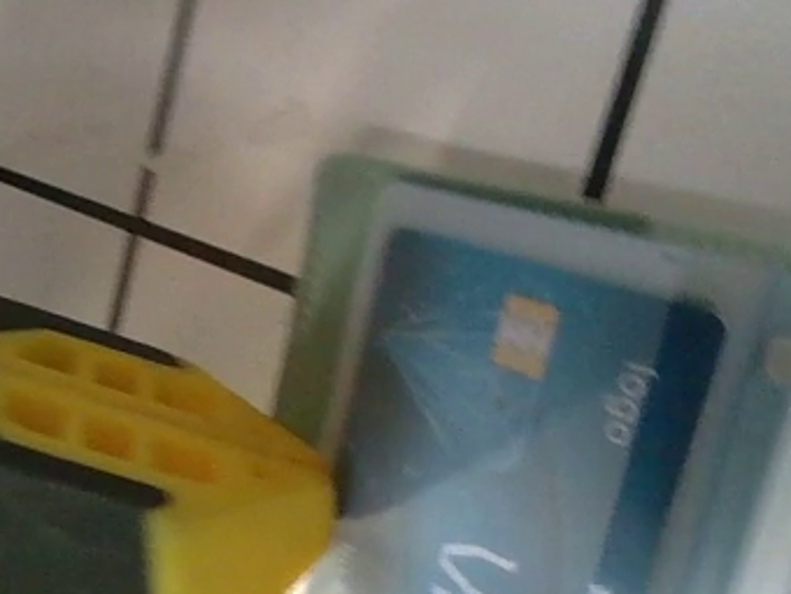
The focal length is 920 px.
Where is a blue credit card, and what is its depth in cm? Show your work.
Position in the image: (529, 394)
Endpoints: (337, 474), (654, 560)
Apparent span = √((654 − 337)² + (560 − 474)²) = 328 px
True span ≈ 5.3 cm
Distance = focal length × true span / apparent span = 920 × 5.3 / 328 = 14.9 cm
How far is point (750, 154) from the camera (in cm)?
12.9
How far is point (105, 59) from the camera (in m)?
0.217
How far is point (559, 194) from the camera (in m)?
0.146
